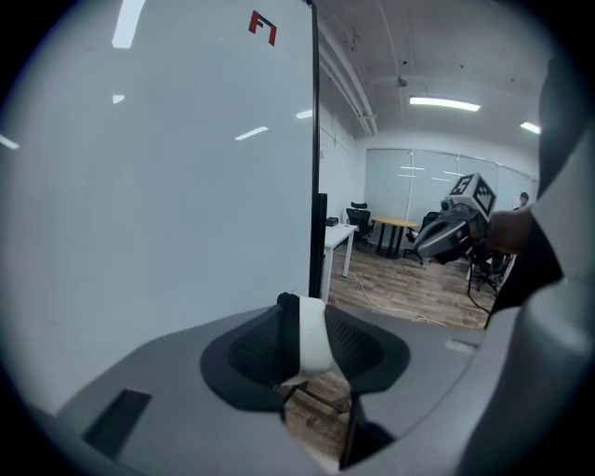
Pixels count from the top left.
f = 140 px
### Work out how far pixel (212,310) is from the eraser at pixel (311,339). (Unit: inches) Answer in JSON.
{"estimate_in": 4.2}

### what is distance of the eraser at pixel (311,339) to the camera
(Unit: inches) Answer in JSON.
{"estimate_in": 3.5}

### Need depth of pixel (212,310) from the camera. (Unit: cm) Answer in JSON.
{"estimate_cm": 12.3}

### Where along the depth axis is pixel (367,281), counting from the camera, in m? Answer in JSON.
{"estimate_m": 1.894}

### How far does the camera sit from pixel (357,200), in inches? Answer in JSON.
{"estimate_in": 133.3}

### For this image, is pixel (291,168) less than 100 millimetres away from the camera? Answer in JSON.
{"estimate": false}

